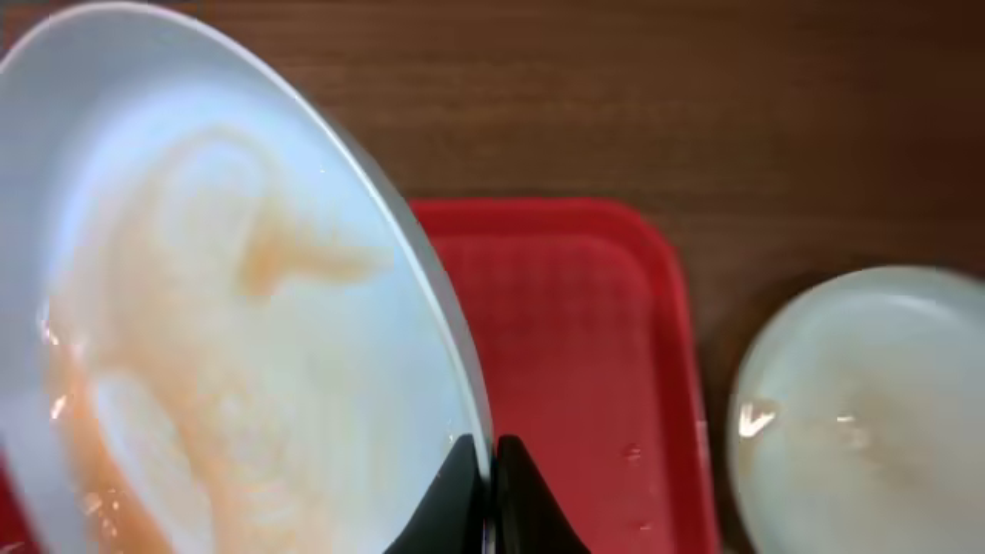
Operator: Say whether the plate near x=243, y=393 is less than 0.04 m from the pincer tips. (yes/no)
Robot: no
